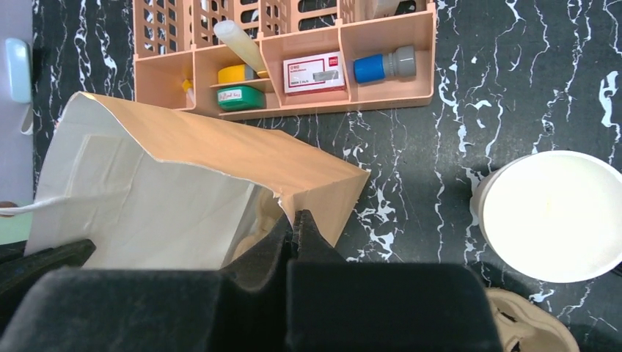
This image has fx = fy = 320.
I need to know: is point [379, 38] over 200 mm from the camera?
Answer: yep
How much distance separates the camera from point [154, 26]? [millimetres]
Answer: 390 mm
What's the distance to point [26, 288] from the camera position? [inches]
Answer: 6.2 in
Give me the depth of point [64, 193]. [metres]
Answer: 0.170 m
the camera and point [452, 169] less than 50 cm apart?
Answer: yep
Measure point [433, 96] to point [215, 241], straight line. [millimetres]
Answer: 283 mm
